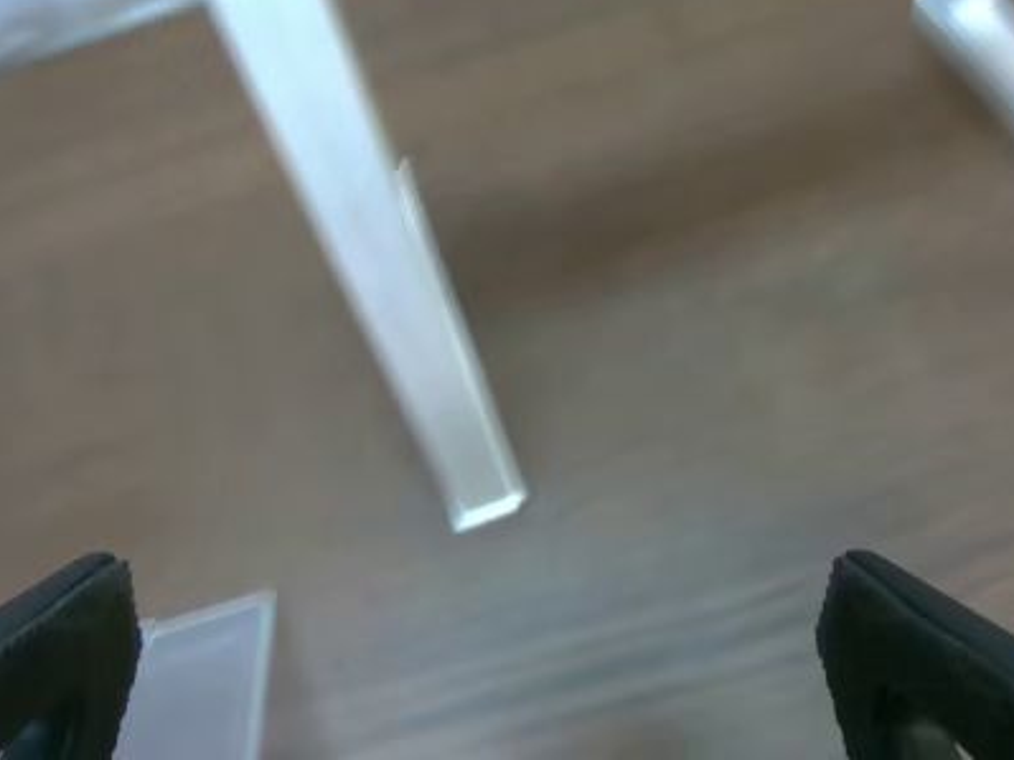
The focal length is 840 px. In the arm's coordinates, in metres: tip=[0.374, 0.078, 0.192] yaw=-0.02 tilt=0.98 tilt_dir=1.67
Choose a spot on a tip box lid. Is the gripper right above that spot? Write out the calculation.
Tip box lid: at (207, 664)
Going straight down, the gripper lands at: (585, 680)
Gap right in the image ~ -0.139 m
Gap up in the image ~ 0.002 m
Image right, in the arm's axes = (cos(yaw), sin(yaw)) = (cos(-0.02), sin(-0.02)) = (1.000, -0.020)
Image up, in the arm's axes = (-sin(yaw), cos(yaw)) = (0.020, 1.000)
Move = gap right * image right + gap up * image up = -0.139 * (1.000, -0.020) + 0.002 * (0.020, 1.000) = (-0.139, 0.005) m
Target = tip + move = (0.374, 0.078) + (-0.139, 0.005) = (0.235, 0.083) m
Length of the move = sqrt((-0.139)**2 + 0.005**2) = 0.139 m
Lined up (within 0.02 m)? 0.139 >= 0.02, so no
